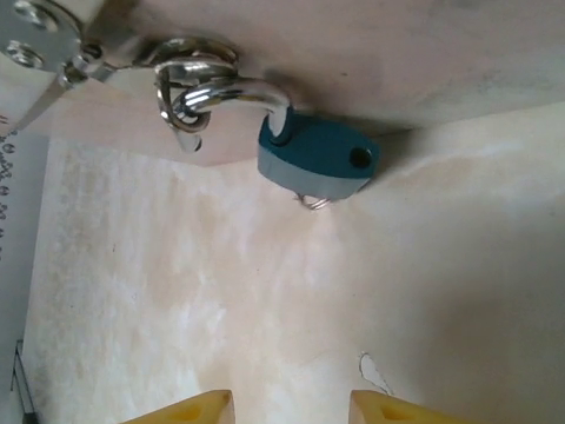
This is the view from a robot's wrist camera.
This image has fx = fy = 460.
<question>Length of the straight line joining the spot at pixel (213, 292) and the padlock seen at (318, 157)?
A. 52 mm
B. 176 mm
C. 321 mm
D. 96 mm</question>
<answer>D</answer>
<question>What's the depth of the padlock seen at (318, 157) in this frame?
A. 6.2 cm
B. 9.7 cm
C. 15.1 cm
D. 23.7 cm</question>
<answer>B</answer>
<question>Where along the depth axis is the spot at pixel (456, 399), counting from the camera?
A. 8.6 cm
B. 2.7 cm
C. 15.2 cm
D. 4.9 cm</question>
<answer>A</answer>
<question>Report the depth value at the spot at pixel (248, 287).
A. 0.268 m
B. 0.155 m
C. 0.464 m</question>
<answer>B</answer>
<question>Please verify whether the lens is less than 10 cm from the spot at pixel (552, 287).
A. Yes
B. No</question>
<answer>A</answer>
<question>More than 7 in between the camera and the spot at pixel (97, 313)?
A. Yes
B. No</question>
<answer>A</answer>
